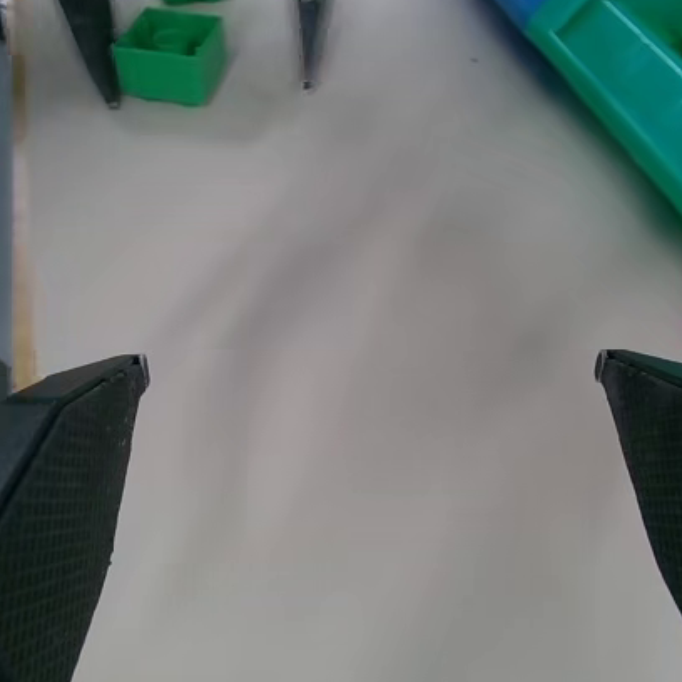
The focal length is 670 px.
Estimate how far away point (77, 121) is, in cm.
25.0
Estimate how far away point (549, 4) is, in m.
0.24
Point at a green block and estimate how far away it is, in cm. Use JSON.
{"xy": [171, 55], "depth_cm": 23.9}
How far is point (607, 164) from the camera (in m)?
0.24
